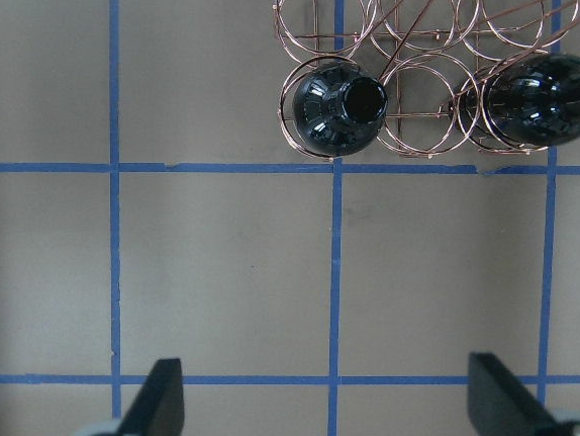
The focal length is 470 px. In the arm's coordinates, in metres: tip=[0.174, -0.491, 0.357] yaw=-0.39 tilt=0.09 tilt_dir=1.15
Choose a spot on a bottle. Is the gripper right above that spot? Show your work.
Bottle: pixel (340, 102)
Spot straight below the gripper: (298, 244)
Error right in the image ≈ 0.018 m
Error up in the image ≈ 0.109 m
Image right, in the arm's axes = (cos(yaw), sin(yaw)) = (cos(-0.39), sin(-0.39)) = (0.925, -0.380)
Image up, in the arm's axes = (-sin(yaw), cos(yaw)) = (0.380, 0.925)
Move = error right · image right + error up · image up = 0.018 · (0.925, -0.380) + 0.109 · (0.380, 0.925) = (0.058, 0.094) m
New position = tip + move = (0.174, -0.491) + (0.058, 0.094) = (0.232, -0.397) m
Length of the move = √(0.058² + 0.094²) = 0.110 m
Lined up (within 0.02 m)? 0.110 ≥ 0.02, so no
